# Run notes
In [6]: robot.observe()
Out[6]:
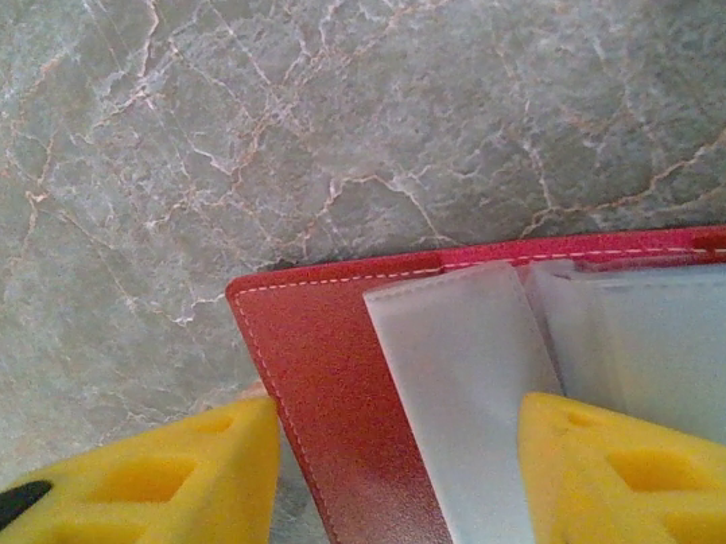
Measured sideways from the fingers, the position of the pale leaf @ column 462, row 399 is 0.5 inches right.
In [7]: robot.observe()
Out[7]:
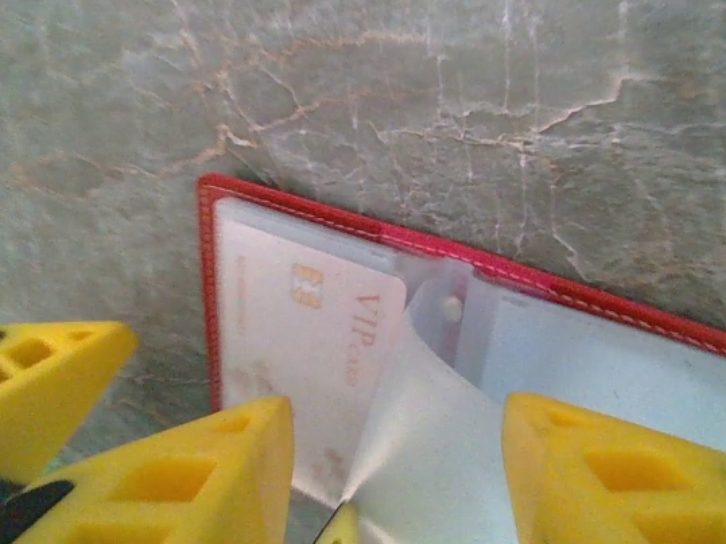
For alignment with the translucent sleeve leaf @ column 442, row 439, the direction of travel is right.
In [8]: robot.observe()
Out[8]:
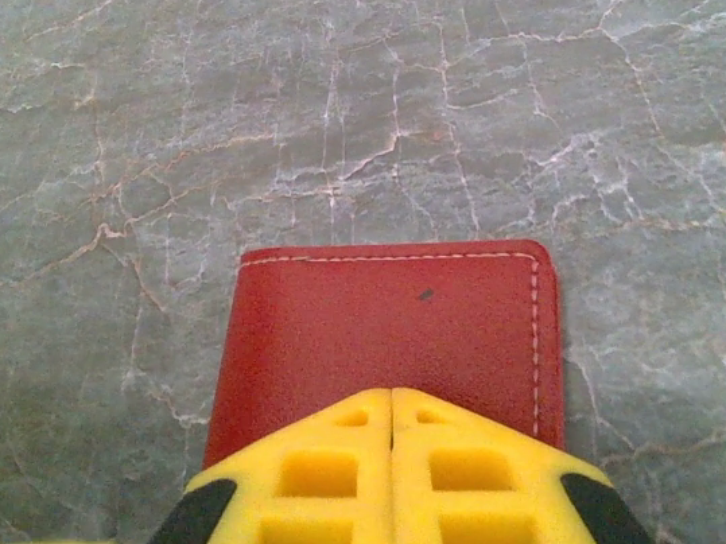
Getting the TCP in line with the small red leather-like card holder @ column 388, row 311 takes 0.1 inches left and 0.3 inches up.
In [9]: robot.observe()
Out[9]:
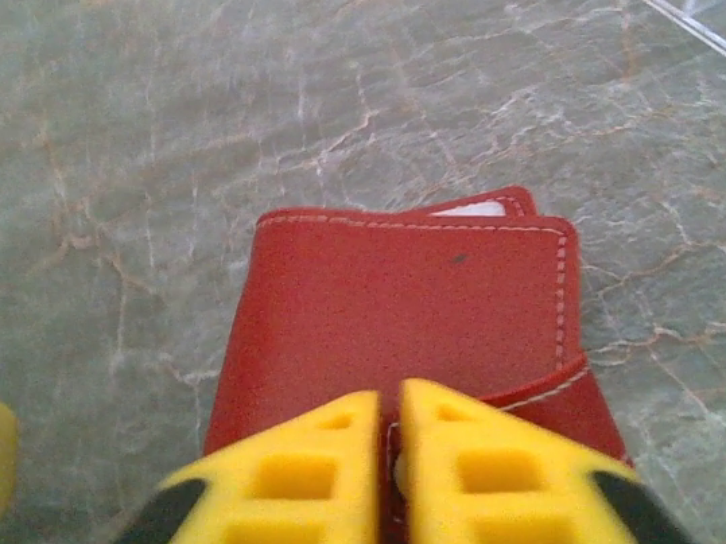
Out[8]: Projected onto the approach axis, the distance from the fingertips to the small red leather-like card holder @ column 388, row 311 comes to 0.8 inches.
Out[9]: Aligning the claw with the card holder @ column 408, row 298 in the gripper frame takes 0.1 inches right and 0.2 inches up.
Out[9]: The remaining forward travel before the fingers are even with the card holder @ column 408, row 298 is 1.2 inches.
